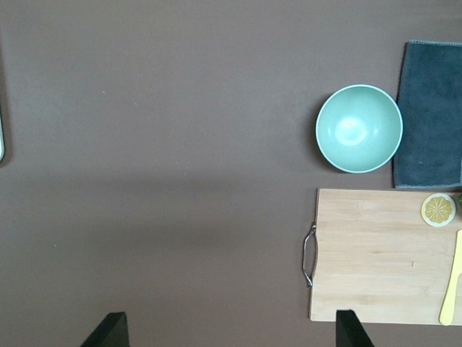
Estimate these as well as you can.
Wider than 7.4 centimetres? I mean the mint green bowl at (358, 129). Yes
Wider than 3 centimetres? I mean the lemon slice at (437, 209). Yes
What distance is the yellow knife at (459, 261) from the camera at? 60.8 centimetres
How far away does the wooden cutting board at (383, 263) sit from the point where this was shot? 60.9 centimetres
